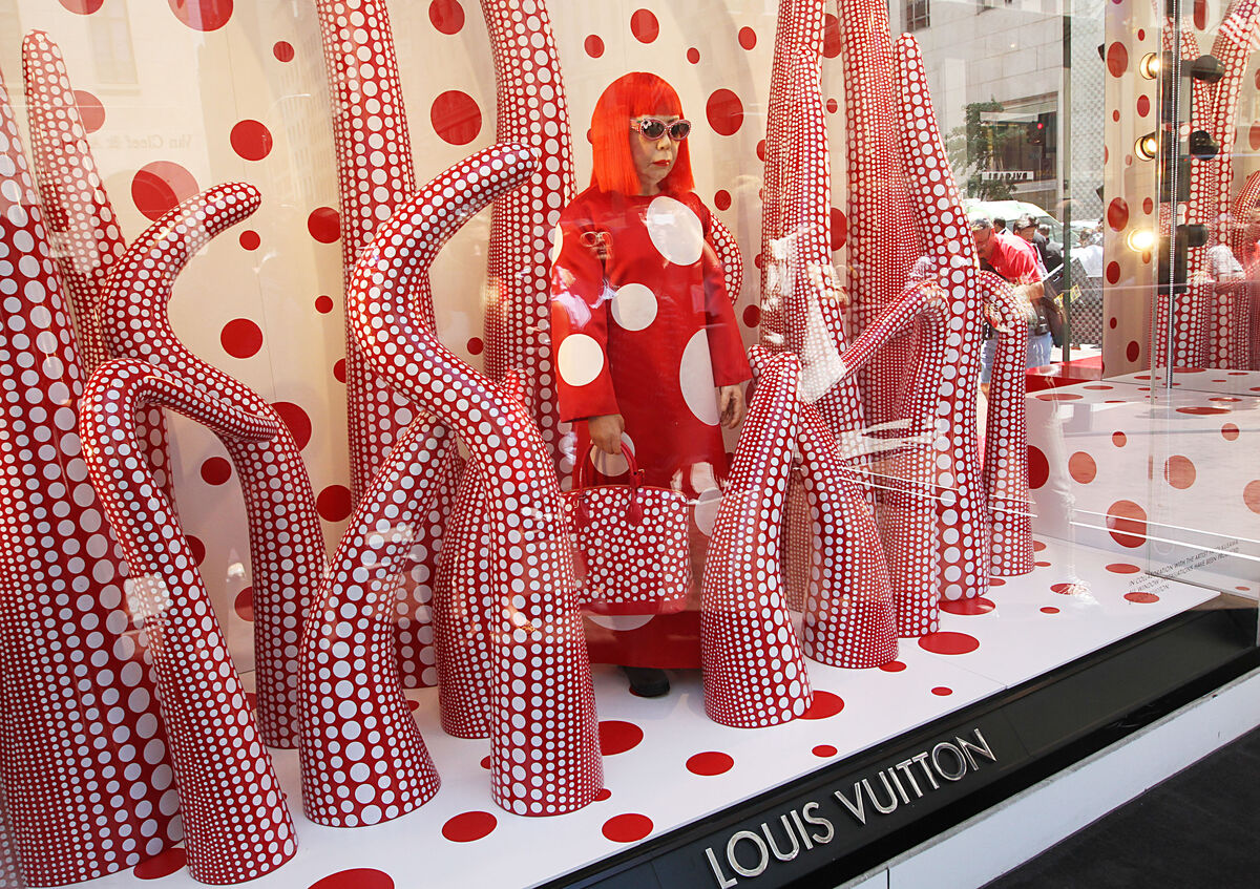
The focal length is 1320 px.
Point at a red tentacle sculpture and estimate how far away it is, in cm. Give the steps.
Position in the image: (512, 489)
Opposite edges: (422, 191), (568, 806)
Size in pixels = sqrt((568 - 422)**2 + (806 - 191)**2) = 632 px
True size ~ 136.0 cm
Distance from the camera = focal length * true size / size in pixels = 1320 * 136.0 / 632 = 284.1 cm
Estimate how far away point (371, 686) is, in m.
2.842
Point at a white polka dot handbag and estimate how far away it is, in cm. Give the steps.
Position in the image: (629, 544)
Opposite edges: (590, 448), (654, 613)
Size in pixels = sqrt((654 - 590)**2 + (613 - 448)**2) = 177 px
True size ~ 44.2 cm
Distance from the camera = focal length * true size / size in pixels = 1320 * 44.2 / 177 = 329.6 cm
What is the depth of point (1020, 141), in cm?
397.9
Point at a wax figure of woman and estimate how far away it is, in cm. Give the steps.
Position in the image: (648, 339)
Opposite edges: (637, 71), (663, 692)
Size in pixels = sqrt((663 - 637)**2 + (692 - 71)**2) = 622 px
True size ~ 157.2 cm
Distance from the camera = focal length * true size / size in pixels = 1320 * 157.2 / 622 = 333.6 cm
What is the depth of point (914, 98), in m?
3.690
